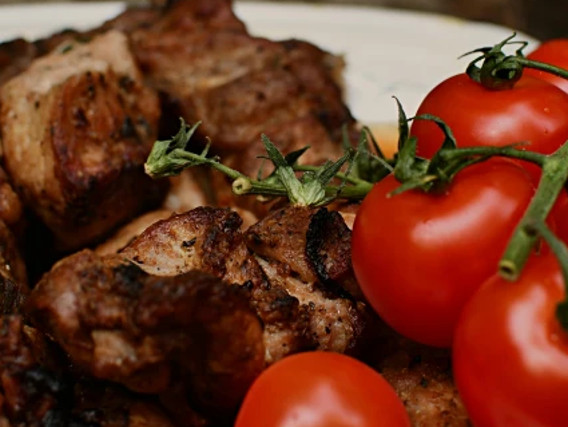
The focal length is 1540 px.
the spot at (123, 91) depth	402 mm
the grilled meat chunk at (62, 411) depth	327 mm
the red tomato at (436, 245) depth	324 mm
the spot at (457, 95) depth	356 mm
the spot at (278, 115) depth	414 mm
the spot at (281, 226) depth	362 mm
